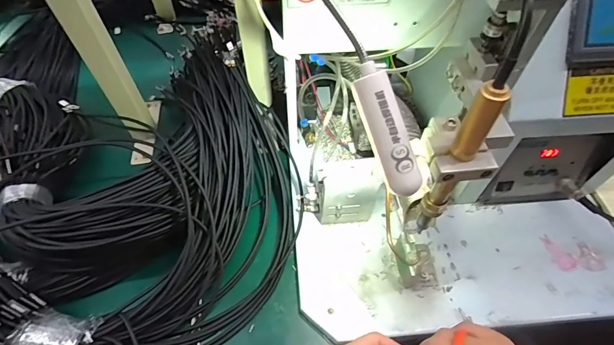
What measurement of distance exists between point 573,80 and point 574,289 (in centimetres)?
23.9

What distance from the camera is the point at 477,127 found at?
0.220m

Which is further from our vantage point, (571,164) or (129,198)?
(571,164)

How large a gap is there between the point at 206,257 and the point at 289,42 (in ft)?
0.800

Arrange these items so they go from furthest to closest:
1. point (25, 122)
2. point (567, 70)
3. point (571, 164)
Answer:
point (25, 122), point (571, 164), point (567, 70)

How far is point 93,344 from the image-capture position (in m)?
0.328

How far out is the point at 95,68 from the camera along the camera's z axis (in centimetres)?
41.8

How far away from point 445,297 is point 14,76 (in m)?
0.753

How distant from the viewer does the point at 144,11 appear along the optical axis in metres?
0.698

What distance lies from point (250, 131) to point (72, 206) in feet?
0.700

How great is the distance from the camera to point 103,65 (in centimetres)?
42.0

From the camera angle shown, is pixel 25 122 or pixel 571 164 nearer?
pixel 571 164

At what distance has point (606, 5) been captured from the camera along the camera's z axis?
289 millimetres

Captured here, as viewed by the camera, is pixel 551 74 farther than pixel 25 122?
No

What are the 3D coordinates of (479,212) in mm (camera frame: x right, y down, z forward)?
(222, 52, 454)

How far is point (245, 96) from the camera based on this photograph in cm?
47.0

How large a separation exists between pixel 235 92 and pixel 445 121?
29.3 cm

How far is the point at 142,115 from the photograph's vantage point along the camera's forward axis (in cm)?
49.8

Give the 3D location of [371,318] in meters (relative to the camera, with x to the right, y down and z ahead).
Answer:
(0.068, 0.155, 0.373)

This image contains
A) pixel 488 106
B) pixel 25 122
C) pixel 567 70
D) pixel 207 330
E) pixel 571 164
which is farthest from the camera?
pixel 25 122

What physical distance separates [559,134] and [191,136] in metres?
0.415

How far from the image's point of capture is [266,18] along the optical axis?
1.139ft

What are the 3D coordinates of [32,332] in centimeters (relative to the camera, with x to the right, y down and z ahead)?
(-25.0, 14.6, 32.1)
